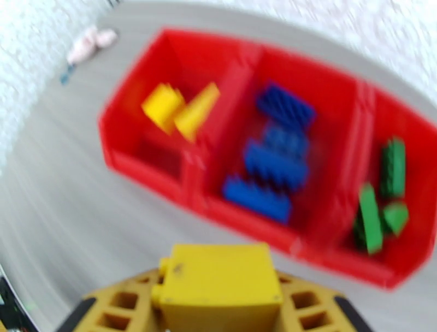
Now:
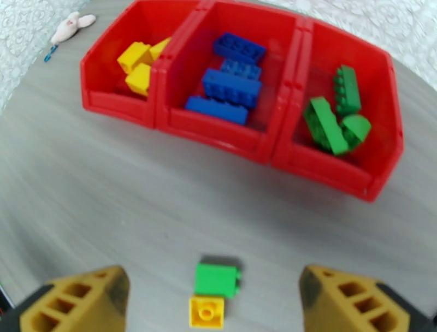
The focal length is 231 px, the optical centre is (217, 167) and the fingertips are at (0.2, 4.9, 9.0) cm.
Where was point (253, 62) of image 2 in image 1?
[301, 130]
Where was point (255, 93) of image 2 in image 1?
[301, 179]
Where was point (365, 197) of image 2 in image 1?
[384, 289]
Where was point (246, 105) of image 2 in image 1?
[288, 190]
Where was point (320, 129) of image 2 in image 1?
[359, 220]
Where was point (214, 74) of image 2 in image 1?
[258, 152]
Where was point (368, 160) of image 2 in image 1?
[396, 256]
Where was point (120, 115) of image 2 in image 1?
[150, 188]
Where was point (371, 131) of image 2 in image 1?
[407, 224]
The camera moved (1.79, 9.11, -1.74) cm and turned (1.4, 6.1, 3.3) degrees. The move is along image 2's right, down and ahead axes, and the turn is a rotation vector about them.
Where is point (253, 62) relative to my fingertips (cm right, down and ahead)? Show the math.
In image 1: (301, 130)
Lens distortion: too large to triangulate
Estimated depth ≈ 25.5 cm
Right of the camera ≈ 4.4 cm
Down from the camera ≈ -12.7 cm
Offset = (right, down, depth) - fingertips = (4.4, -12.7, 25.5) - (0.2, 4.9, 9.0) = (4.2, -17.6, 16.5) cm
Between the fingers? no
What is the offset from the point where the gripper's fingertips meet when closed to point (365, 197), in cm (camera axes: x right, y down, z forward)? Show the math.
In image 1: (384, 289)
Lens distortion: too large to triangulate
Estimated depth ≈ 19.0 cm
Right of the camera ≈ 14.8 cm
Down from the camera ≈ 3.1 cm
Offset = (right, down, depth) - fingertips = (14.8, 3.1, 19.0) - (0.2, 4.9, 9.0) = (14.6, -1.8, 10.0) cm
Between the fingers? no
